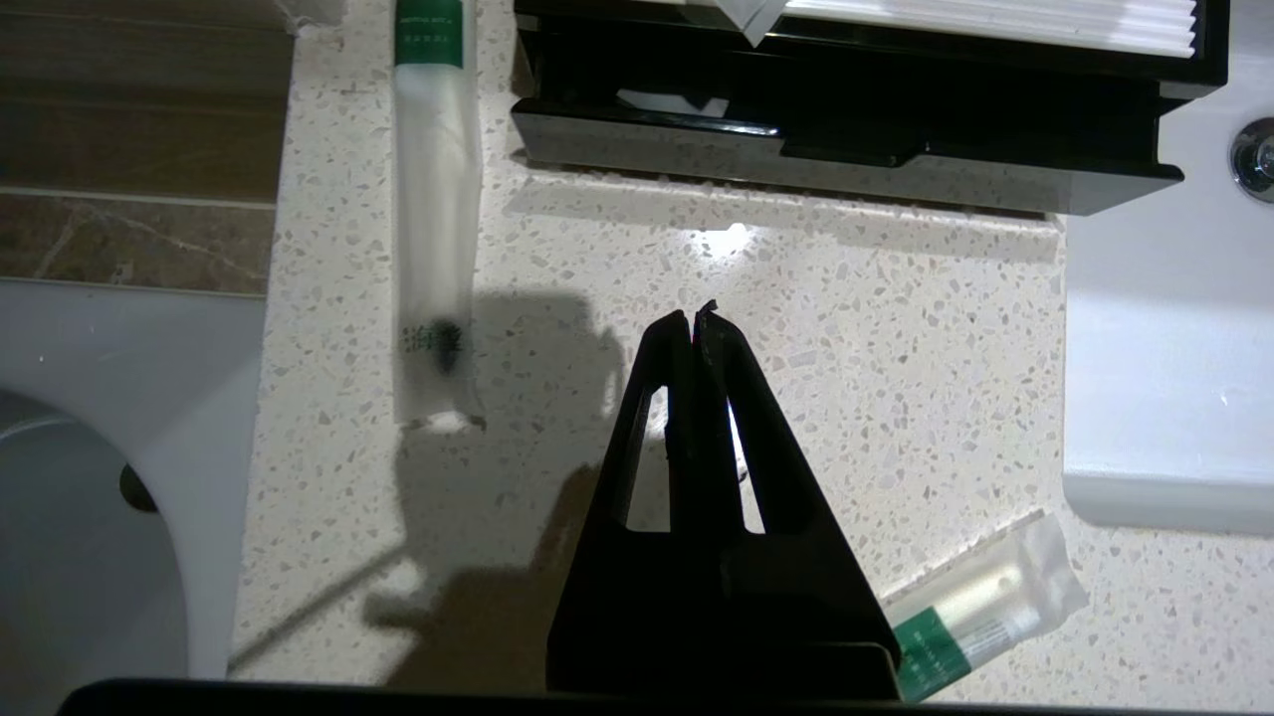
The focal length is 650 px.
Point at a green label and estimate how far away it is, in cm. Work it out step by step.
Position in the image: (444, 48)
Endpoints: (395, 33), (463, 33)
Size in pixels = 463 - 395 = 68 px
Actual size ~ 2.5 cm
Distance = focal length * actual size / size in pixels = 650 * 2.5 / 68 = 23.9 cm
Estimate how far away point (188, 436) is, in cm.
47.0
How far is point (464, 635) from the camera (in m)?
0.24
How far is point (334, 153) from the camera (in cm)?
25.4
